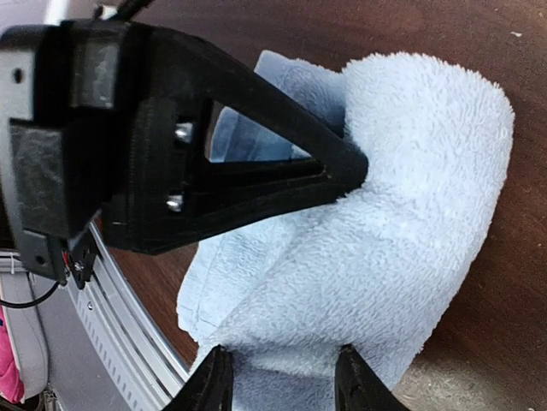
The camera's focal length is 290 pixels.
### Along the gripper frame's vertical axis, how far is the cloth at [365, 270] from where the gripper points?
0.033 meters up

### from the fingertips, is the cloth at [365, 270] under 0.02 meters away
no

